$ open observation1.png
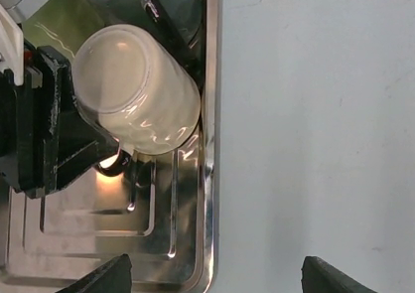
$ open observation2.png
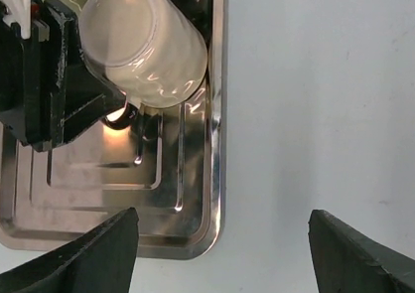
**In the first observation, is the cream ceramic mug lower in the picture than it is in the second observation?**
yes

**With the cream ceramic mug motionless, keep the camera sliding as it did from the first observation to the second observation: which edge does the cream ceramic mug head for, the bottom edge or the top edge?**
the top edge

